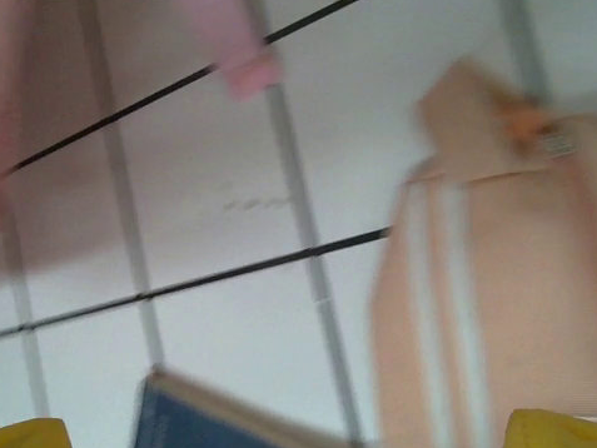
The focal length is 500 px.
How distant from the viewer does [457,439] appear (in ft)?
0.589

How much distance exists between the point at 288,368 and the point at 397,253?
0.075 m

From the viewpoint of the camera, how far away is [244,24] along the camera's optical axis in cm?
23.8

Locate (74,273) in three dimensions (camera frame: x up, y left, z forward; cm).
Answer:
(-2.9, 13.1, 28.0)

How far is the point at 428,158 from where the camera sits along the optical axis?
0.659ft

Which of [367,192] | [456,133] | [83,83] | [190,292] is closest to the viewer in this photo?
[456,133]

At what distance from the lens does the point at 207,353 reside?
0.789 feet

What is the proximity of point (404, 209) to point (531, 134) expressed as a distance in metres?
0.049

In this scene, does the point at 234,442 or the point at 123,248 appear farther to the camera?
the point at 123,248

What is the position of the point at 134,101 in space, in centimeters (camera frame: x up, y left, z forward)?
(6.5, 8.8, 26.5)

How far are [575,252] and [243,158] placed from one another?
143 mm

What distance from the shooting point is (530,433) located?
0.276 feet

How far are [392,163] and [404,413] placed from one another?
0.330ft

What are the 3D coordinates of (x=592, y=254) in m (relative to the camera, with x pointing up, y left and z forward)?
(-0.010, -0.090, 0.154)

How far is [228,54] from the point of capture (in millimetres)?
241

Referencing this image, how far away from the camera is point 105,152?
27.2 centimetres

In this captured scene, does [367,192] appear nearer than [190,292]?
Yes

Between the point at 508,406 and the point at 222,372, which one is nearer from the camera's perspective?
the point at 508,406

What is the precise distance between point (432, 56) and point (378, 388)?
0.441 ft

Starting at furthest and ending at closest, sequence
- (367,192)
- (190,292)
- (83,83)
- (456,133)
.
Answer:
(83,83), (190,292), (367,192), (456,133)

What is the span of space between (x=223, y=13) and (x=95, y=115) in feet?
0.307

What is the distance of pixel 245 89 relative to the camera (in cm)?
23.7

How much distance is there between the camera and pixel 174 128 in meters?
0.253
